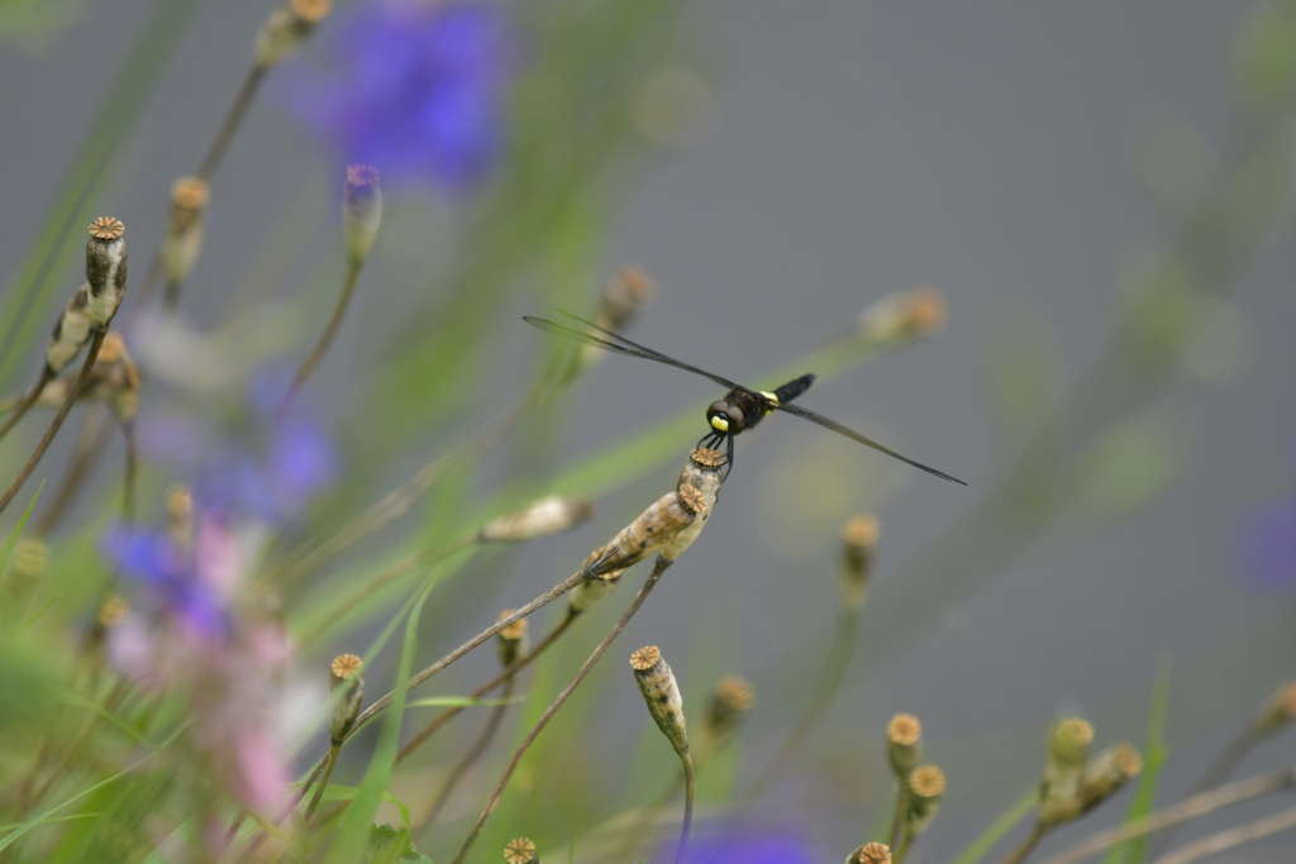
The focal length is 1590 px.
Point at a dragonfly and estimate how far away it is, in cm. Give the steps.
Pixel: (737, 397)
Edge pixels: (523, 316), (966, 483)
Apparent size = √((966 − 523)² + (483 − 316)²) = 473 px
Real size ≈ 7.2 cm
Depth = focal length × real size ÷ apparent size = 1590 × 7.2 ÷ 473 = 24.2 cm
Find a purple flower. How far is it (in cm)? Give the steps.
Pixel: (177, 576)
Edge pixels: (114, 530), (228, 619)
Apparent size = √((228 − 114)² + (619 − 530)²) = 145 px
Real size ≈ 2.0 cm
Depth = focal length × real size ÷ apparent size = 1590 × 2.0 ÷ 145 = 21.9 cm
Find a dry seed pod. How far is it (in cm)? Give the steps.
Pixel: (661, 695)
Edge pixels: (642, 648), (684, 752)
Apparent size = √((684 − 642)² + (752 − 648)²) = 112 px
Real size ≈ 1.3 cm
Depth = focal length × real size ÷ apparent size = 1590 × 1.3 ÷ 112 = 18.5 cm
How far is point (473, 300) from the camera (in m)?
0.318
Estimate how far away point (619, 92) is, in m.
0.314
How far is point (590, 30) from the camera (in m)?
0.318
